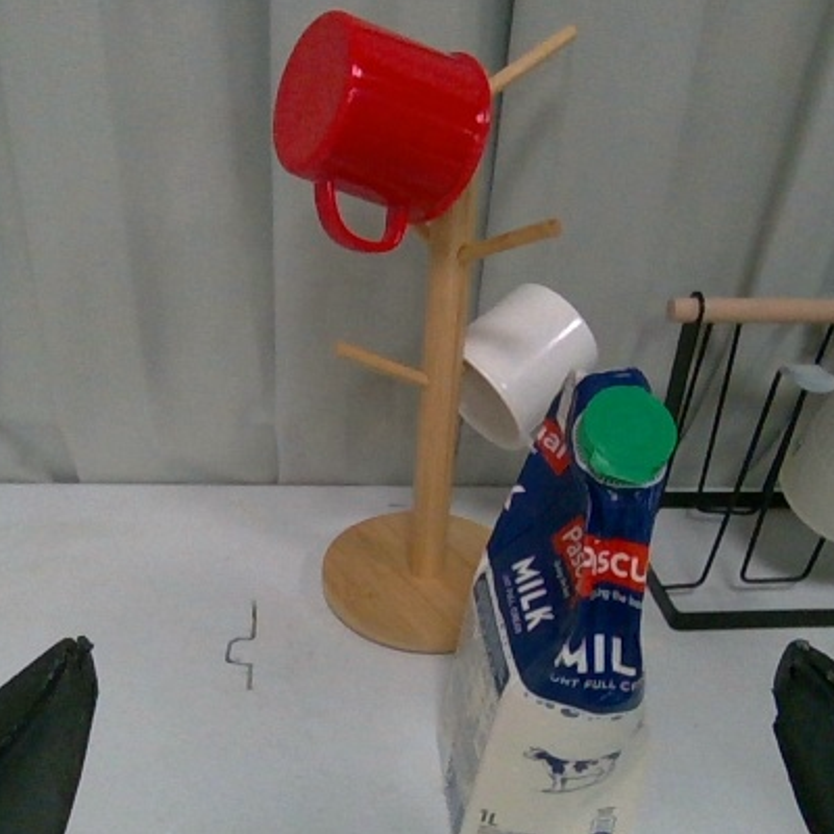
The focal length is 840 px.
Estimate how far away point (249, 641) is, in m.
0.472
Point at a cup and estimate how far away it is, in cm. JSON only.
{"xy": [382, 115], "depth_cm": 31.7}
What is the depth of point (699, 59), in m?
0.442
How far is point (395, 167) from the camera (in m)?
0.334
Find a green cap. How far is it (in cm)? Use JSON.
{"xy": [624, 432], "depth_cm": 25.7}
